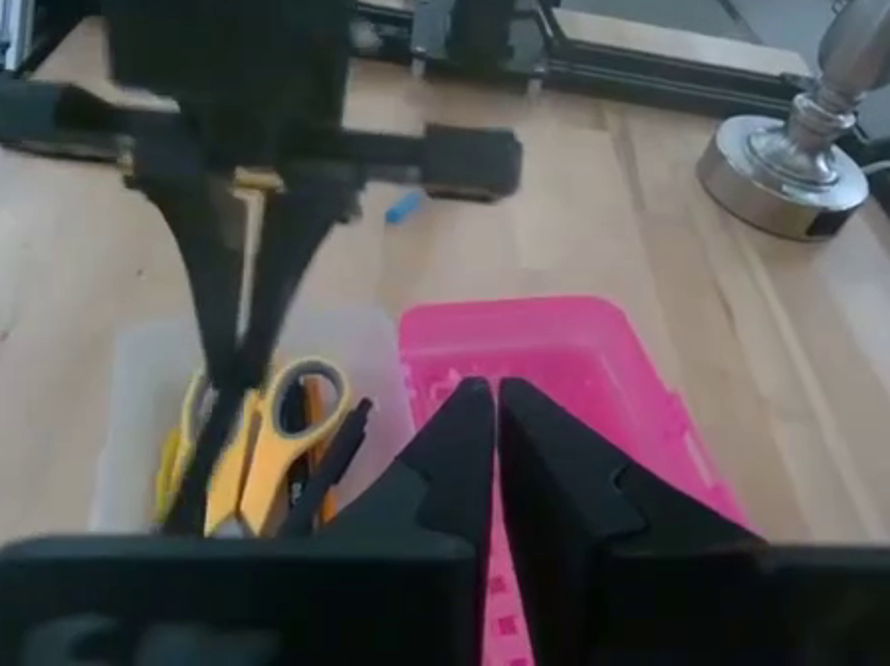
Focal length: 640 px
Please say if the pink lid at 563,381 is on the left or right of the tool. Answer in a sentence. From the hand's current position, the pink lid at 563,381 is to the right.
How deep is the pink lid at 563,381 relative to the fingertips, in the gripper's pointing direction? Measure in centimetres. Answer in a sentence. For the fingertips to be even with the pink lid at 563,381, the arm must advance 23.2cm.
